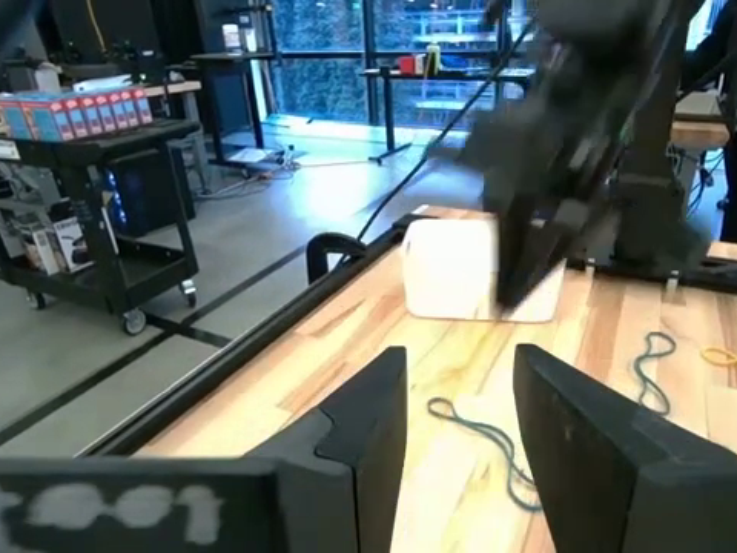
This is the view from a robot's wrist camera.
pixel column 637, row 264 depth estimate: 65 cm.
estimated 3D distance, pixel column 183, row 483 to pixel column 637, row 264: 73 cm.
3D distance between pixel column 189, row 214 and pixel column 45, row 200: 135 cm.
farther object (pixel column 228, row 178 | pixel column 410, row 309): Pixel column 228, row 178.
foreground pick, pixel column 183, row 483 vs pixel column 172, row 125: Pixel column 183, row 483.
